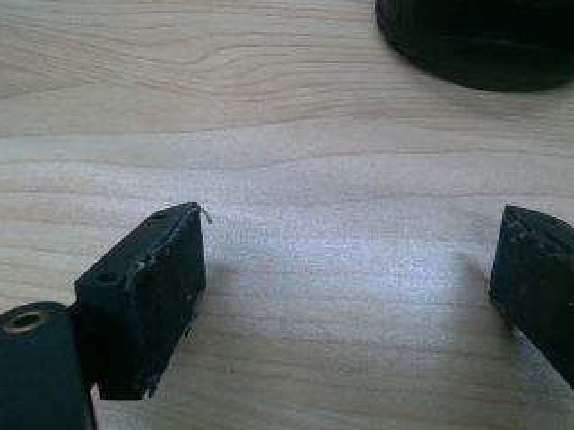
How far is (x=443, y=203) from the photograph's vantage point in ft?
0.372

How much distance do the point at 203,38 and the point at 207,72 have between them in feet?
0.059

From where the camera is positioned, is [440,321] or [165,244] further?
[440,321]

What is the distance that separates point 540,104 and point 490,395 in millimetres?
99

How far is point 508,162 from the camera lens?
118 millimetres

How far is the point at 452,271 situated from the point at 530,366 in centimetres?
2.9

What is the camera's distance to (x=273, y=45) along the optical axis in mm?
146

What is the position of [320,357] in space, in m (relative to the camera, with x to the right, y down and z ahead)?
(0.008, 0.035, 0.096)

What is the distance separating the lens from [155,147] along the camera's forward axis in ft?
0.417

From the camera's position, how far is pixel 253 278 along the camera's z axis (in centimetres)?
10.6

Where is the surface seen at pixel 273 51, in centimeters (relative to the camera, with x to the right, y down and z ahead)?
(-0.5, -6.1, 14.5)

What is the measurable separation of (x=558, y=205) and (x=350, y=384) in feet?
0.268

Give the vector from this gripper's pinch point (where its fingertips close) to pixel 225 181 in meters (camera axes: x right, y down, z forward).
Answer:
(-0.036, -0.016, 0.009)

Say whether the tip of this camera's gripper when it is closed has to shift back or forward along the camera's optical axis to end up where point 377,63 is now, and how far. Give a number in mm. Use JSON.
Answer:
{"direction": "forward", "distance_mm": 29}

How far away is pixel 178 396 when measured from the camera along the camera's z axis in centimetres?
9.4

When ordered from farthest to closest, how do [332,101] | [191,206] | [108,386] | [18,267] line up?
[332,101] → [18,267] → [191,206] → [108,386]

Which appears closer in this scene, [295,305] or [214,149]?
[295,305]

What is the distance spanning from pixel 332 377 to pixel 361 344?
1.1 centimetres

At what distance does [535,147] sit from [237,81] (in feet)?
0.337

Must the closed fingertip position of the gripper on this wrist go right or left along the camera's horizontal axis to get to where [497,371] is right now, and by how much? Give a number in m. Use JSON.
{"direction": "right", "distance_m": 0.034}

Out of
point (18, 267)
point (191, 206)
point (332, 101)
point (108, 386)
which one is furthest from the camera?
point (332, 101)

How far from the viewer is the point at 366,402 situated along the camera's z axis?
0.091 metres

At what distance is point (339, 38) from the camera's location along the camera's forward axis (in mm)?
147

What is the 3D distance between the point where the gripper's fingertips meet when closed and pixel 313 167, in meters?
0.025

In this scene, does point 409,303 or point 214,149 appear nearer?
point 409,303

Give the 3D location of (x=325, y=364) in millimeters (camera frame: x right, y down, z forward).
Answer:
(10, 37, 95)

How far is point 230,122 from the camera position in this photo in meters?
0.130
